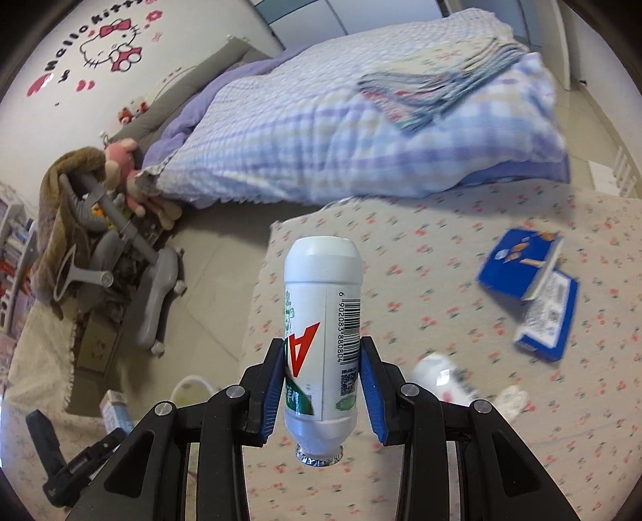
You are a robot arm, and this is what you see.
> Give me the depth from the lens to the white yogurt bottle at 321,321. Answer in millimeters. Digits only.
98
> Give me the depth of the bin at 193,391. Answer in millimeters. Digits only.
415
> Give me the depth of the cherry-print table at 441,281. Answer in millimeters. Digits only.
258
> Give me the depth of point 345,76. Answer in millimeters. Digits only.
398
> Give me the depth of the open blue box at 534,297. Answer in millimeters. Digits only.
166
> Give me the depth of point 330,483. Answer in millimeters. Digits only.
205
